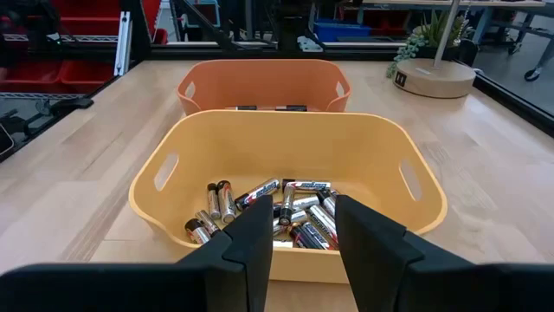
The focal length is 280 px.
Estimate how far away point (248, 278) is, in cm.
6.1
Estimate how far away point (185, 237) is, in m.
0.242
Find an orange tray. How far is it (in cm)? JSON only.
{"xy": [223, 83], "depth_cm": 42.8}
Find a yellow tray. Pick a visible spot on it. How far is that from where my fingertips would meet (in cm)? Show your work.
Where the fingertips would meet: at (306, 204), depth: about 10.9 cm
Yellow tray: at (243, 147), depth: about 28.9 cm
Ahead = object depth - fingertip depth = 28.9 - 10.9 = 18.0 cm
Right of the fingertips: about -4.8 cm
Down from the fingertips: about -2.8 cm
Distance = sqrt(ahead^2 + right^2 + down^2) = sqrt(18.0^2 + (-4.8)^2 + (-2.8)^2) = 18.8 cm
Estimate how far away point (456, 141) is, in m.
0.380
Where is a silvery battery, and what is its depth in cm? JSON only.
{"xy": [214, 211], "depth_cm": 26.4}
